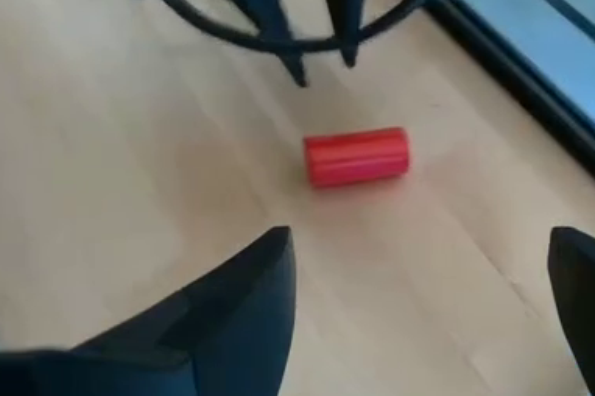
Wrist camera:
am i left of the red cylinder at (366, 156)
no
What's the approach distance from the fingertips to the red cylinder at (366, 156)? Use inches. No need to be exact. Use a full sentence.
Moving straight along its axis, the tool tip reaches the level of the red cylinder at (366, 156) after 7 in.
